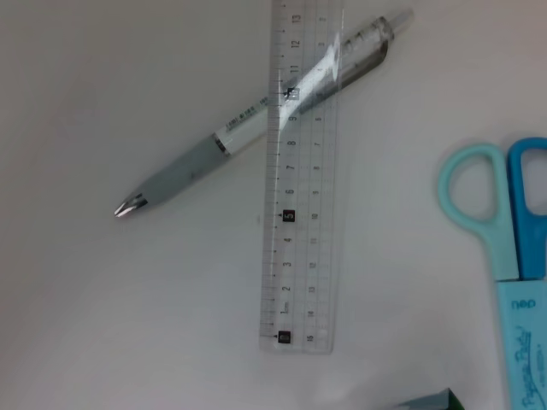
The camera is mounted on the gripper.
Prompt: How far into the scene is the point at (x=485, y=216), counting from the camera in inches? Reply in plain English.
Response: Looking through the camera, the point at (x=485, y=216) is about 8.2 inches away.

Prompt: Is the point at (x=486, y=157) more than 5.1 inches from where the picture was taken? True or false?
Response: true

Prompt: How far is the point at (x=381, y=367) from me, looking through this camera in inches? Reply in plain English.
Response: The distance from the camera to the point at (x=381, y=367) comes out to 8.1 inches.

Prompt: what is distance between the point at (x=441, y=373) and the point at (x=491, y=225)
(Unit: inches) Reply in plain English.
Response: The real-world distance between the point at (x=441, y=373) and the point at (x=491, y=225) is approximately 2.4 inches.

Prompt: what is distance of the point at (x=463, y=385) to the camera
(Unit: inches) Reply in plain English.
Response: The point at (x=463, y=385) appears at a camera distance of 8.0 inches.

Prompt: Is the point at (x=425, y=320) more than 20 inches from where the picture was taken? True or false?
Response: false

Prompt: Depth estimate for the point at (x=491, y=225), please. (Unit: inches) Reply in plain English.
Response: From where the picture was taken, the point at (x=491, y=225) is about 8.0 inches away.

